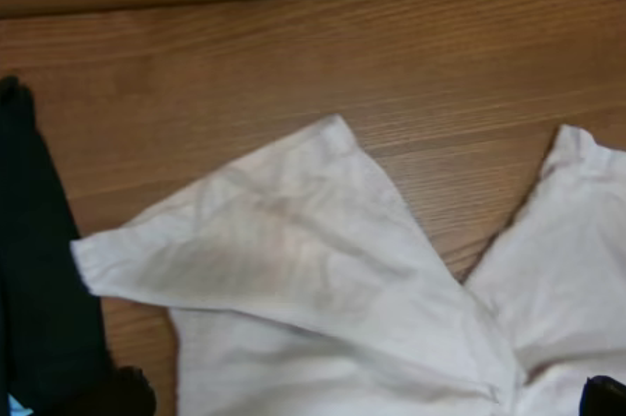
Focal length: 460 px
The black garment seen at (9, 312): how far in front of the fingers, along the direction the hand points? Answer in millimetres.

218 millimetres

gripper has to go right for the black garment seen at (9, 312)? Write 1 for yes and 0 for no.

0

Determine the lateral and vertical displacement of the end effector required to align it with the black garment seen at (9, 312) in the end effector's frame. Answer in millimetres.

281 millimetres left / 140 millimetres down

